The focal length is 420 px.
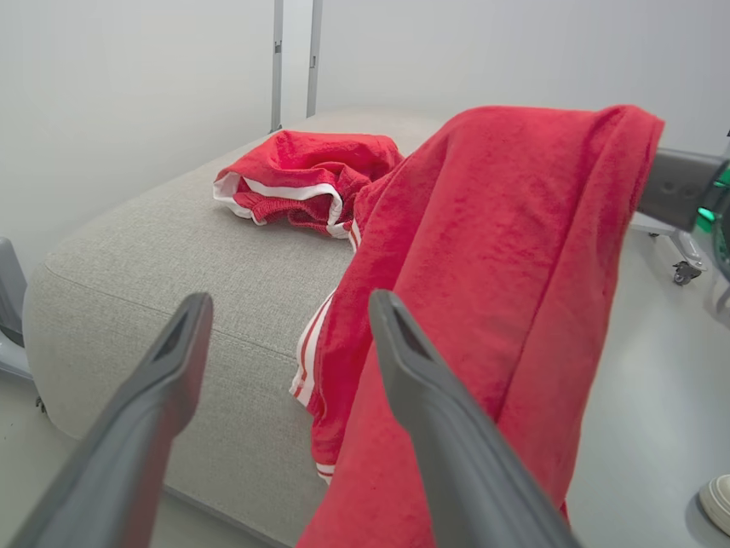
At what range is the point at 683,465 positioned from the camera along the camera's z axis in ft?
2.415

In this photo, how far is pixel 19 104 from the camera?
0.577 metres

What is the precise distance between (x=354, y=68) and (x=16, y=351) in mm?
1219

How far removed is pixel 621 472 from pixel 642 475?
0.037 meters

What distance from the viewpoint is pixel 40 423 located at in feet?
1.937

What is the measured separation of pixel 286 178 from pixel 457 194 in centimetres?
25.7

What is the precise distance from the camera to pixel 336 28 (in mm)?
1309

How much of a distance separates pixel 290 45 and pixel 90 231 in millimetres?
1173

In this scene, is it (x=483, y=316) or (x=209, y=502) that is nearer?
(x=483, y=316)

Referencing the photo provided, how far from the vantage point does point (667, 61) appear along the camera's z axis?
1.105 m

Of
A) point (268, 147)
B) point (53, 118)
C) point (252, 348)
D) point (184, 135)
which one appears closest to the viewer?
point (252, 348)

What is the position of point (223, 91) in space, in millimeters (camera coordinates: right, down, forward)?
(-393, -514, 1120)

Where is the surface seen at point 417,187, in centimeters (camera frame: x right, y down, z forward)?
(2.5, -4.2, 20.7)

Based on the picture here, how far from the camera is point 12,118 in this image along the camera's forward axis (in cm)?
57.4

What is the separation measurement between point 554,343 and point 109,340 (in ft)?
1.224

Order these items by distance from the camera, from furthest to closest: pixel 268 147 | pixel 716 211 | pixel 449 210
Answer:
pixel 268 147 → pixel 449 210 → pixel 716 211

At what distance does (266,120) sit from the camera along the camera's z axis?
4.581 feet

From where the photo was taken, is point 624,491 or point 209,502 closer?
point 209,502

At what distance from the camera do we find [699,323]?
1.110 meters

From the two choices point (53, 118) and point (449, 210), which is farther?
point (53, 118)

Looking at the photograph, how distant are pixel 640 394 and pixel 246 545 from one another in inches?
30.30

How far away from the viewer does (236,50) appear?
1127 mm

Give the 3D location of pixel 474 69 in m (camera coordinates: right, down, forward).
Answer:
(0.310, -0.586, 1.238)
